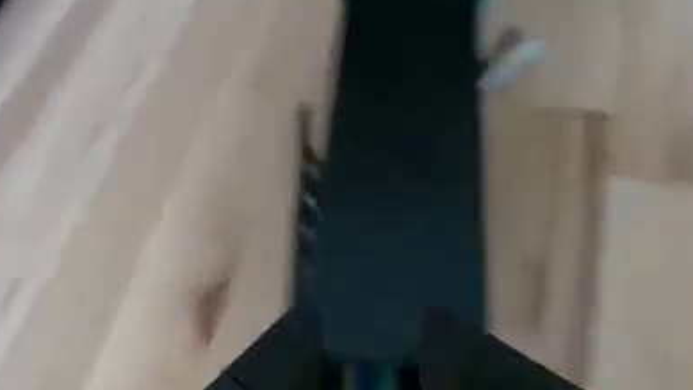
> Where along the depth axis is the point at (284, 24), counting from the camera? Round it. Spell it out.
Thirty-two centimetres
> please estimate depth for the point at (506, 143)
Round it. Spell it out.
Twenty-five centimetres
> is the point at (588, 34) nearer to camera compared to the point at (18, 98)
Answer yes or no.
Yes
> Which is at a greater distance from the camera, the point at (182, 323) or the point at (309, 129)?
The point at (309, 129)
